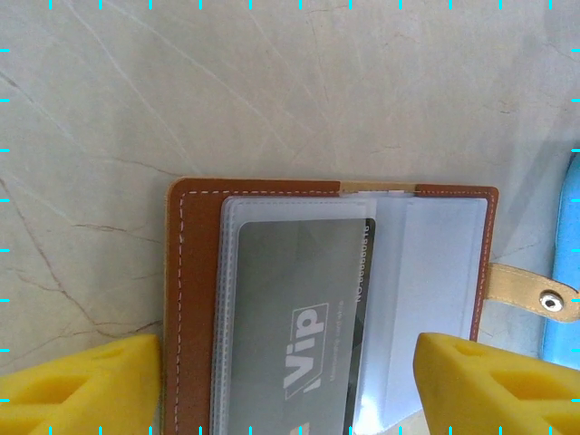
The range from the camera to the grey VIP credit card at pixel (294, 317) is 10.9 cm.
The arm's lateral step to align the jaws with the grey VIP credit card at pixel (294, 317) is 0.2 cm to the right.
